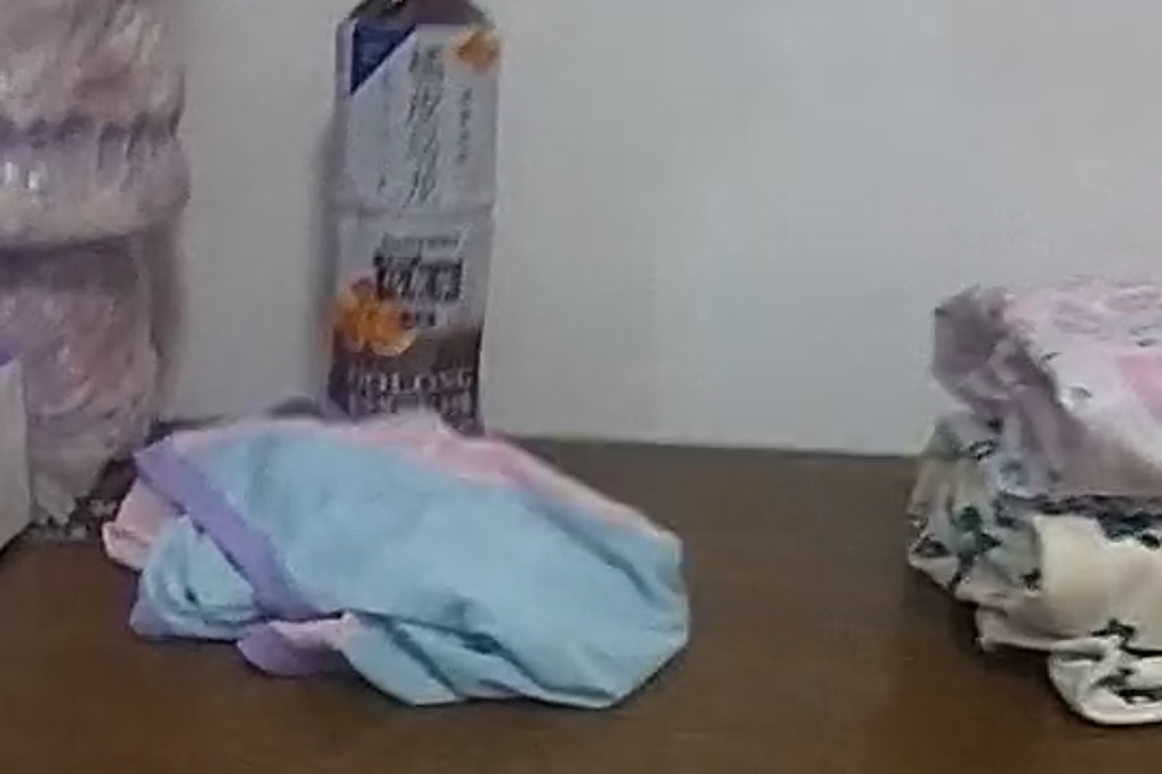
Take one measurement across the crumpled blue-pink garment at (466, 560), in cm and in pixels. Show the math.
Real size ~ 17.4 cm
Opposite edges: (131, 552), (685, 566)
Size in pixels = sqrt((685 - 131)**2 + (566 - 552)**2) = 554 px
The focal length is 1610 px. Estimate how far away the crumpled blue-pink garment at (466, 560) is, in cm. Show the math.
Distance = focal length * real size / size in pixels = 1610 * 17.4 / 554 = 50.6 cm
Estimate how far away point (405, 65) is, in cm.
58.0
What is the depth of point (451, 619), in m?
0.450
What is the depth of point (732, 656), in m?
0.489
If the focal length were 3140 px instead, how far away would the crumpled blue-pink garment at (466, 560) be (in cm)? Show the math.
Distance = focal length * real size / size in pixels = 3140 * 17.4 / 554 = 98.6 cm
